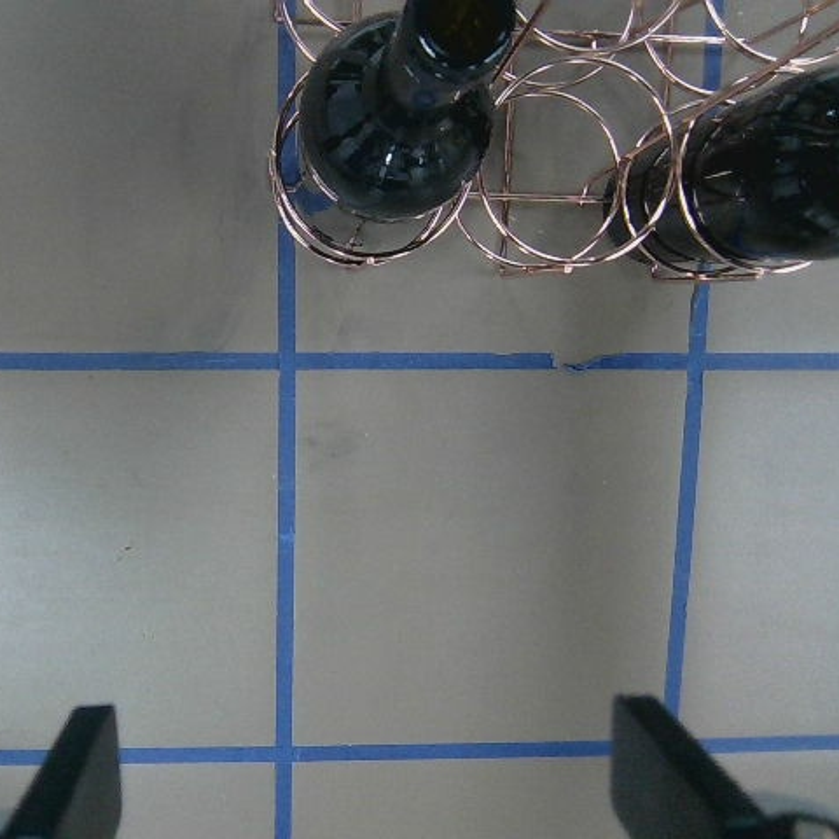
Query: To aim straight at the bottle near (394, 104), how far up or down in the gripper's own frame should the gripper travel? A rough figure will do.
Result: 15 centimetres up.
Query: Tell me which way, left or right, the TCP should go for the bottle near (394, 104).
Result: Right.
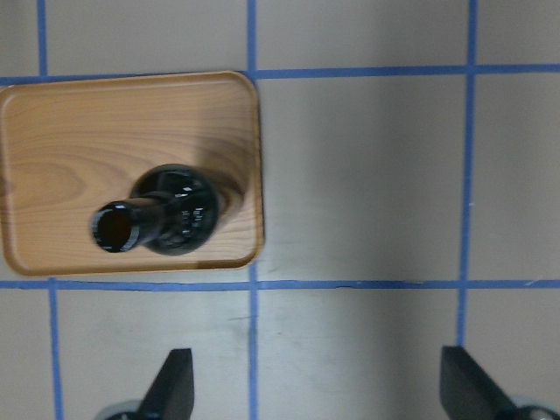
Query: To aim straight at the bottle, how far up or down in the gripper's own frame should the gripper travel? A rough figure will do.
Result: 4 centimetres up.
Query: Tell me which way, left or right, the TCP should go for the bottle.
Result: Left.
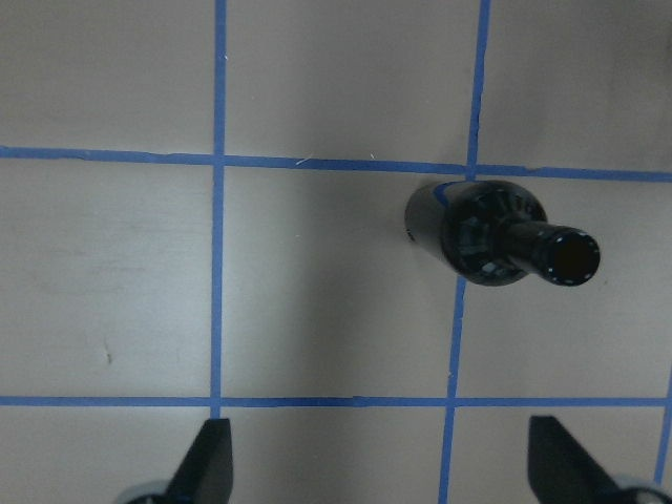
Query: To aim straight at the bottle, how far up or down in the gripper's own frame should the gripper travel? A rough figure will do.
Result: 6 centimetres up.
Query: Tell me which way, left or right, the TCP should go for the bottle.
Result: Right.
